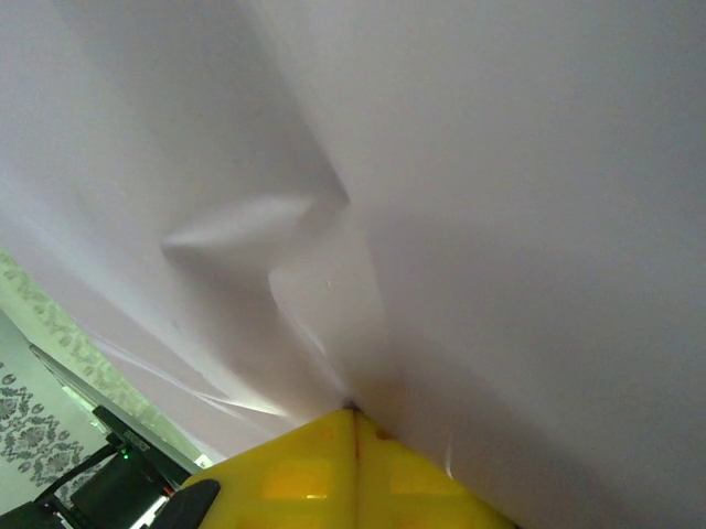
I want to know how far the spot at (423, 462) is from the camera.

0.071 m

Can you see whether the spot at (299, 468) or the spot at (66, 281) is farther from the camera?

the spot at (66, 281)

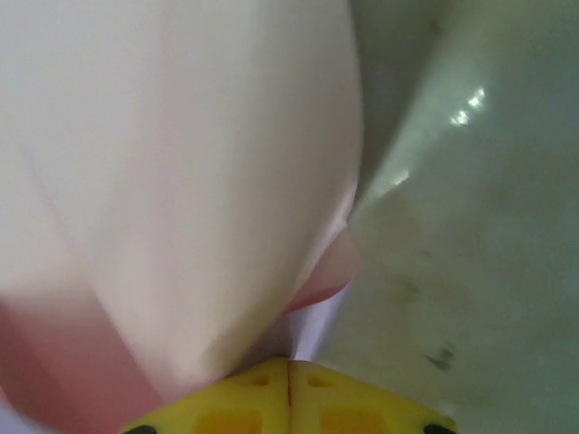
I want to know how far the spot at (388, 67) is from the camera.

0.070 m

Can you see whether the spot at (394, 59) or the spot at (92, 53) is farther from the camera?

the spot at (92, 53)

